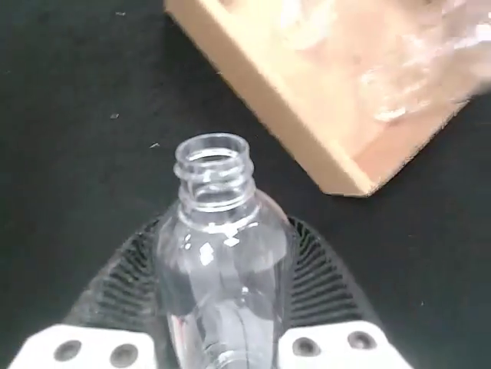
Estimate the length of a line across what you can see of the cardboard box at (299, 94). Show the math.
True size ≈ 14.9 cm
Endpoints: (182, 27), (410, 158)
Size in the image = √((410 − 182)² + (158 − 27)²) = 263 px
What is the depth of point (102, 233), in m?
0.200
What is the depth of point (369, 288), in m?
0.227
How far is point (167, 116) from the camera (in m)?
0.211
